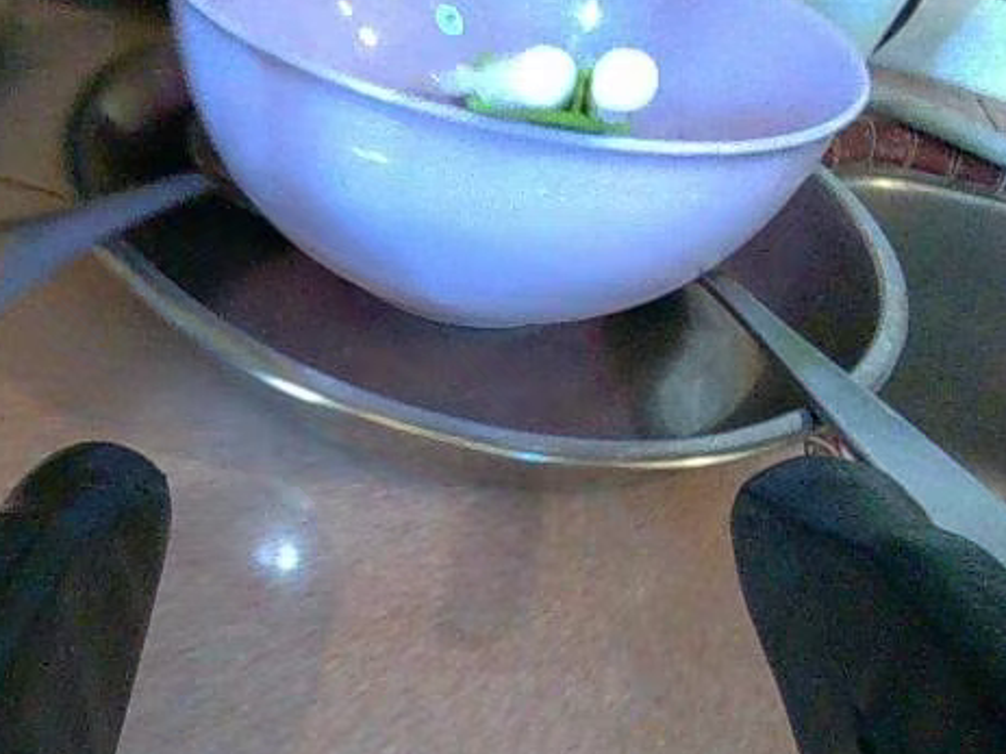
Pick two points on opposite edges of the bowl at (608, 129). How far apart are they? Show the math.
Physical size: about 10.9 cm
Edge pixels: (200, 129), (841, 129)
Size in pixels = 841 - 200 = 641 px
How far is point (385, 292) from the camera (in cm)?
16.3
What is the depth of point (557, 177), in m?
0.13
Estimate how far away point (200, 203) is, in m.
0.20
